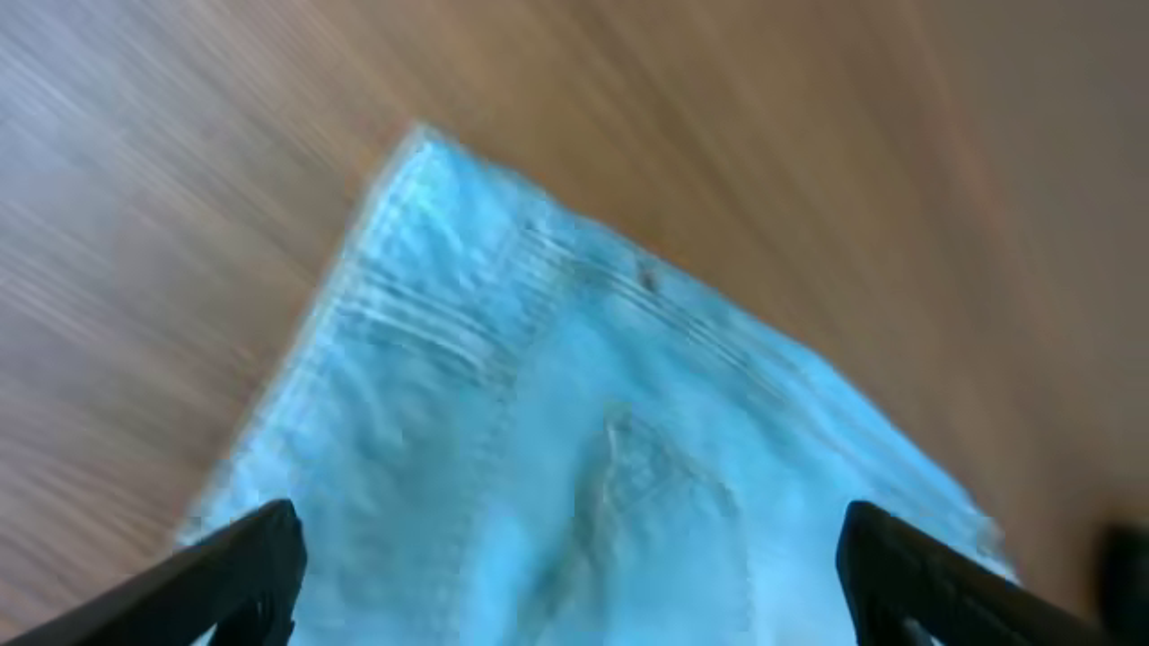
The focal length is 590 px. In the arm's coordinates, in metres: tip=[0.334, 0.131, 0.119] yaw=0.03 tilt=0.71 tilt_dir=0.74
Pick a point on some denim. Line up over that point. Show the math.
Denim: at (571, 460)
Spot straight below the gripper: (369, 412)
Gap right in the picture ≈ 0.086 m
Gap up in the picture ≈ -0.029 m
Picture right, in the arm's axes = (cos(yaw), sin(yaw)) = (cos(0.03), sin(0.03)) = (1.000, 0.030)
Picture up, in the arm's axes = (-sin(yaw), cos(yaw)) = (-0.030, 1.000)
Move = gap right × picture right + gap up × picture up = 0.086 × (1.000, 0.030) + (-0.029) × (-0.030, 1.000) = (0.087, -0.026) m
New position = tip + move = (0.334, 0.131) + (0.087, -0.026) = (0.421, 0.105) m
Length of the move = √(0.087² + (-0.026)²) = 0.091 m
Lined up before moving (within 0.02 m)? 0.091 ≥ 0.02, so no
